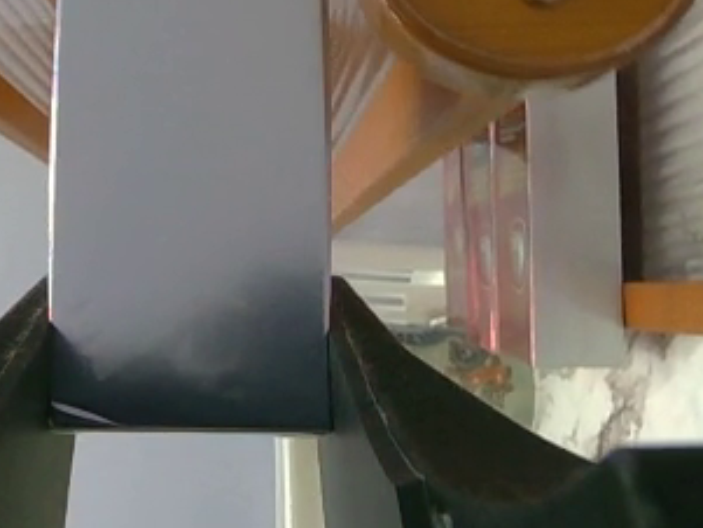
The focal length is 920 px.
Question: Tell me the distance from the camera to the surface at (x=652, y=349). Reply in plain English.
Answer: About 45.2cm from the camera.

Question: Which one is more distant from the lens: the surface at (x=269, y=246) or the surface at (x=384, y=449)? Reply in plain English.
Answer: Looks like the surface at (x=269, y=246).

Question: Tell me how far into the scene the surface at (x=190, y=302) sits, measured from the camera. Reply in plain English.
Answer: The depth is 11.7cm.

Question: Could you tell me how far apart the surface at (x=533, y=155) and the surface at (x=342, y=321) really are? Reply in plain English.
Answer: My estimate is 31.3cm.

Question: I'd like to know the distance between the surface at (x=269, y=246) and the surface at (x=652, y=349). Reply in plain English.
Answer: I get 36.8cm.

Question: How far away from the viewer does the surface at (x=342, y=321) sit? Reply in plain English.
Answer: Roughly 11.9cm.

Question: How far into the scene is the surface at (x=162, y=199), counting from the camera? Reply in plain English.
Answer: Approximately 11.7cm.

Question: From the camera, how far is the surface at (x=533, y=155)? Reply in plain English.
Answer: About 41.5cm from the camera.

